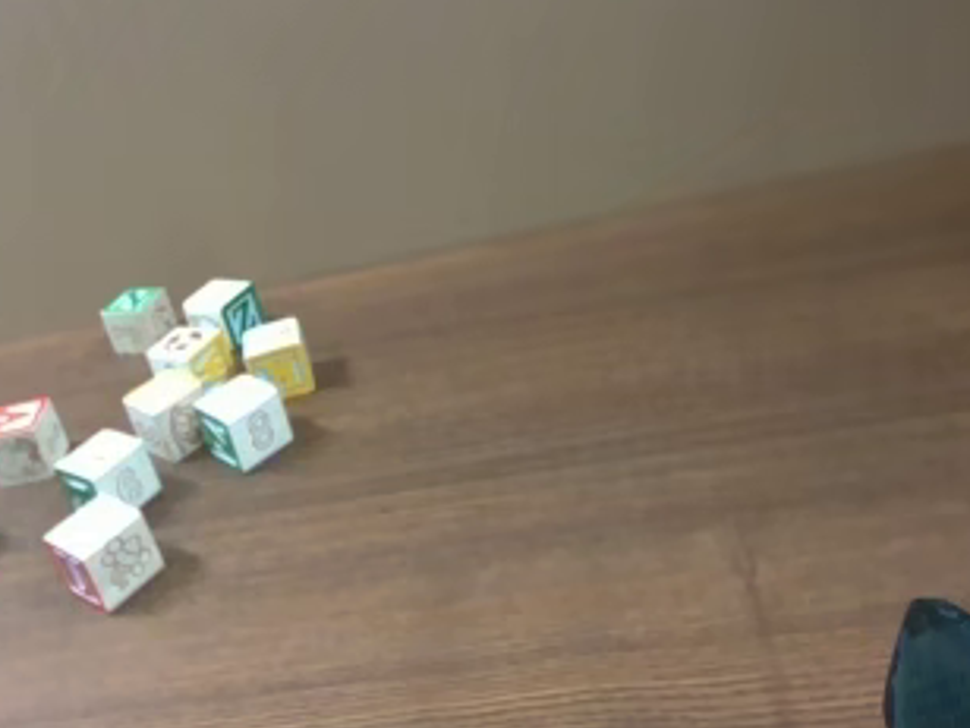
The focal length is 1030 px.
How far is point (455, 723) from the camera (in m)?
0.315
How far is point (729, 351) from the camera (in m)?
0.461
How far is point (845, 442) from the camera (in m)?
0.386
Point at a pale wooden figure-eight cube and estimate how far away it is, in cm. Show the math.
Location: (23, 442)
Endpoints: (6, 405), (43, 478)
Size in the image = sqrt((43 - 6)**2 + (478 - 405)**2) = 82 px
Physical size ~ 4.1 cm
Distance = focal length * physical size / size in the image = 1030 * 4.1 / 82 = 51.5 cm
